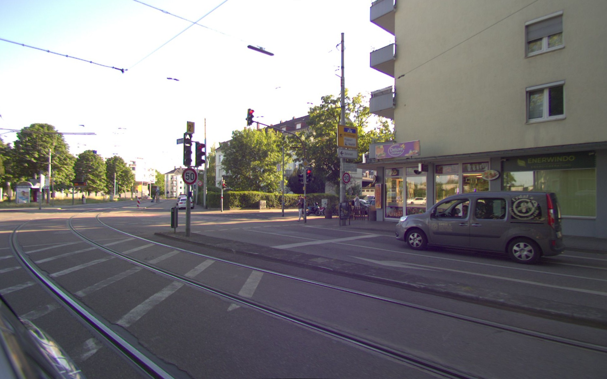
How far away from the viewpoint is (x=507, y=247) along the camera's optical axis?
7969mm

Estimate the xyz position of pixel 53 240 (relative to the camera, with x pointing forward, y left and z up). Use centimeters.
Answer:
(1021, 795, -163)

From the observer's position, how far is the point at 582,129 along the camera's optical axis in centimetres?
1184

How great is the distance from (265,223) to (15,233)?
1099 cm

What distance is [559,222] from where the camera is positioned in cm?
728

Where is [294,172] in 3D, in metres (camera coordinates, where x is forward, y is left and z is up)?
(50.73, 0.74, 2.44)

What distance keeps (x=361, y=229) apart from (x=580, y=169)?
8998 mm

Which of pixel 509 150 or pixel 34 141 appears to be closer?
pixel 509 150

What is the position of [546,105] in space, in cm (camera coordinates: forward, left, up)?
(1285, -1008, 328)

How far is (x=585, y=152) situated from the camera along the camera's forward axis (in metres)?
11.9

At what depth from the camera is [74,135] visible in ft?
95.0

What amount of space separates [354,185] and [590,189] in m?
42.4

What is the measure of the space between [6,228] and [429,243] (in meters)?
17.6

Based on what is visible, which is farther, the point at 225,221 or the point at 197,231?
the point at 225,221

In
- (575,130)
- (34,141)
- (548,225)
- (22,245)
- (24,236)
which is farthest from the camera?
(34,141)

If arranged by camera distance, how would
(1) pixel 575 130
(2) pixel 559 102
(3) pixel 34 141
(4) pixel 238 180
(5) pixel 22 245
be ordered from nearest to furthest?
(5) pixel 22 245
(1) pixel 575 130
(2) pixel 559 102
(4) pixel 238 180
(3) pixel 34 141

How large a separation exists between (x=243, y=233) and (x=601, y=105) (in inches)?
557

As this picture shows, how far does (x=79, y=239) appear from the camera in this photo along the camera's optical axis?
10325mm

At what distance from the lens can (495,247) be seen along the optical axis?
26.5 feet

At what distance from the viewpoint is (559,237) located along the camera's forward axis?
728 centimetres

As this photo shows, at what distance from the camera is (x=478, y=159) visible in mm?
14666

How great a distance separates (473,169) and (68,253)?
15784mm

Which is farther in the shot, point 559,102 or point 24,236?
point 559,102
